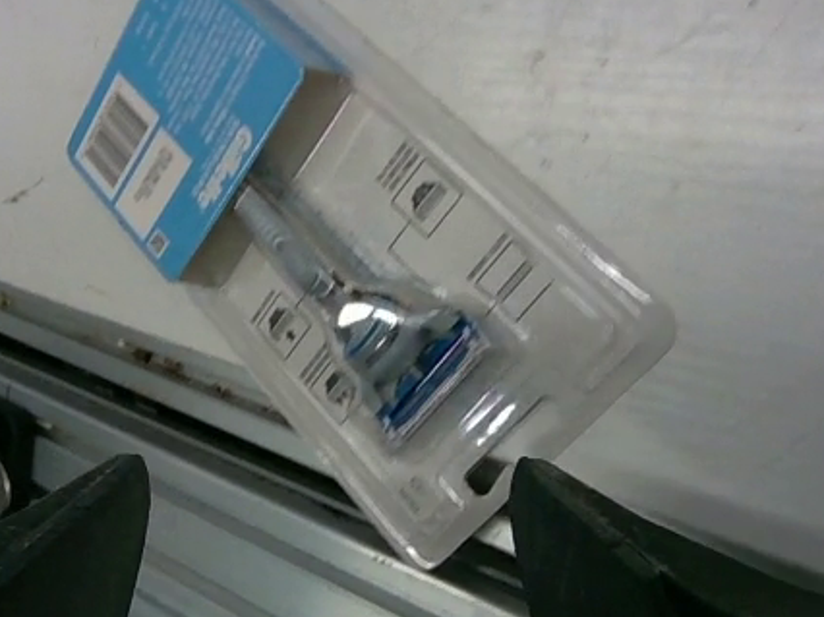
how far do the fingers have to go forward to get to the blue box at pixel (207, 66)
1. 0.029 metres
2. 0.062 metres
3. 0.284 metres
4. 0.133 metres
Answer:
4.
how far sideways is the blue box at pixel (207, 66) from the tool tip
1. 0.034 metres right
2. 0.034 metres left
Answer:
2.
